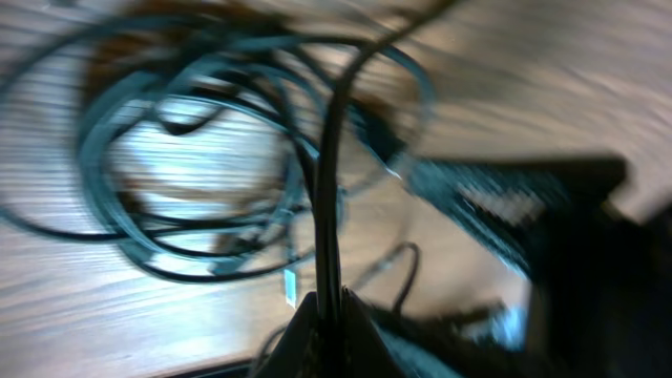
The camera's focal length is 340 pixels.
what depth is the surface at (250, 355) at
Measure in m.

about 0.37 m

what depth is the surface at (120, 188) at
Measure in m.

about 0.15 m

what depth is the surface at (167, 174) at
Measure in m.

about 0.15 m

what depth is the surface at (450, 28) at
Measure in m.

about 0.14 m

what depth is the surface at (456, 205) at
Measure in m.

about 0.16 m

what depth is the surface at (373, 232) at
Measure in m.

about 0.26 m

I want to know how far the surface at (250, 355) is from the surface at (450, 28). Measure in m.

about 0.36 m

